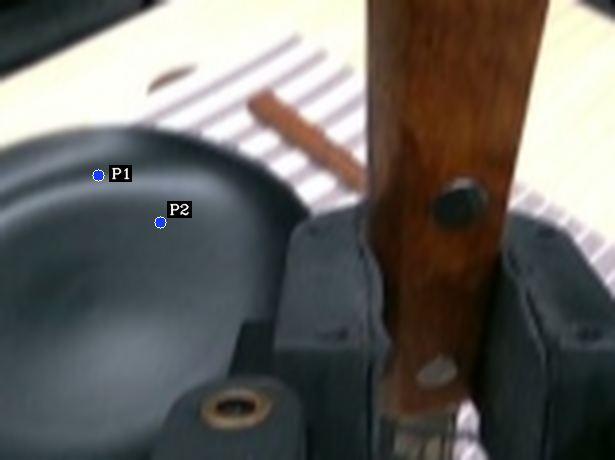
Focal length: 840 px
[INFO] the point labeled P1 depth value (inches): 16.8
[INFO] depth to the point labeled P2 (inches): 16.3
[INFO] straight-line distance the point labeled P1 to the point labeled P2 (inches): 1.7
